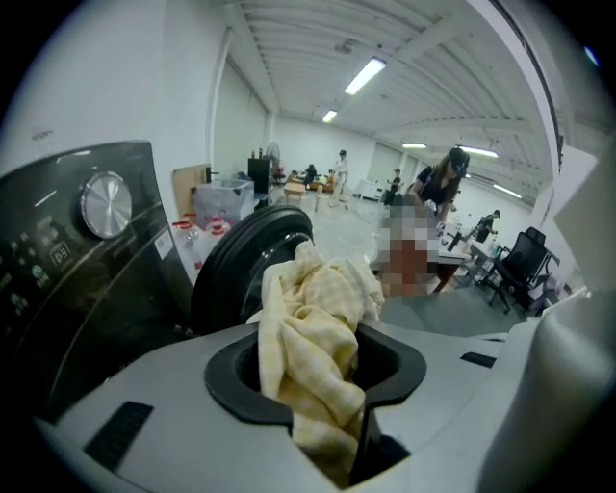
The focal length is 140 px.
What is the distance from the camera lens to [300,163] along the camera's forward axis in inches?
198.49

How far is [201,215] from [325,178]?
494.6cm

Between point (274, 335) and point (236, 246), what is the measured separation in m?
0.205

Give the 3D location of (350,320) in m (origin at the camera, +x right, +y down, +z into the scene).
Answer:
(0.024, 0.045, 0.081)

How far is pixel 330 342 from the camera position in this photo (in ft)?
0.234

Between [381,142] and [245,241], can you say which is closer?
[245,241]

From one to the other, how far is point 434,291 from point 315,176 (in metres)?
5.239

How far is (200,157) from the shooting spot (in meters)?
1.174

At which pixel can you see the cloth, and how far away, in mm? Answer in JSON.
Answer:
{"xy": [314, 337], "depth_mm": 71}

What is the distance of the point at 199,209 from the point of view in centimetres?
121.5

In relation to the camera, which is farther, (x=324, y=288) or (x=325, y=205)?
(x=325, y=205)

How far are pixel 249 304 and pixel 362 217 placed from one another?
3.938 metres

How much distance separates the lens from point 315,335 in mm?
72

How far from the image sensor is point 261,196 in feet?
7.948

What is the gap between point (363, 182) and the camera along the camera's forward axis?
210.28 inches

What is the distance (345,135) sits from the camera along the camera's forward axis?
4.601 meters

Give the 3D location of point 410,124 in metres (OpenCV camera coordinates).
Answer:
(2.667, -3.275, 2.770)

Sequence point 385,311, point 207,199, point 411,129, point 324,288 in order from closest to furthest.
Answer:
point 324,288
point 385,311
point 207,199
point 411,129
